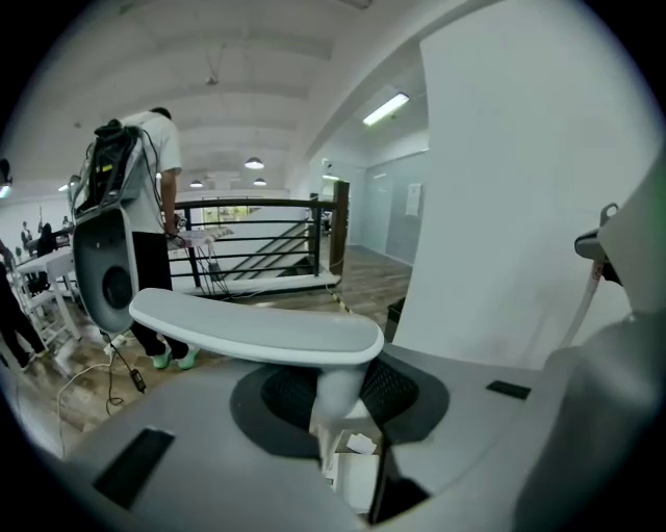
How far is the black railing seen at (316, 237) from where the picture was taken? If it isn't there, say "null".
Its depth is about 6.0 feet.
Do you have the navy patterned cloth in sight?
no
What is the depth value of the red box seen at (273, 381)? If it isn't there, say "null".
null
